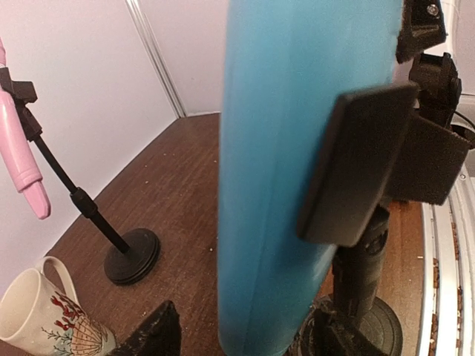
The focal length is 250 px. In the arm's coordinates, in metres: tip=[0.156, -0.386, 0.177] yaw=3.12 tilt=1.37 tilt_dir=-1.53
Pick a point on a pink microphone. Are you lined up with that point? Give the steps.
Pink microphone: pixel (25, 179)
Going straight down, the gripper lands: below the picture
Error right in the picture ~ -0.203 m
Error up in the picture ~ 0.099 m
Picture right, in the arm's axes = (cos(yaw), sin(yaw)) = (cos(3.12), sin(3.12)) = (-1.000, 0.022)
Picture up, in the arm's axes = (-sin(yaw), cos(yaw)) = (-0.022, -1.000)
Move = error right * picture right + error up * picture up = -0.203 * (-1.000, 0.022) + 0.099 * (-0.022, -1.000) = (0.201, -0.103) m
New position = tip + move = (0.156, -0.386) + (0.201, -0.103) = (0.357, -0.489) m
Distance to move = sqrt(0.201**2 + (-0.103)**2) = 0.226 m
Lined up (within 0.02 m)? 0.226 >= 0.02, so no
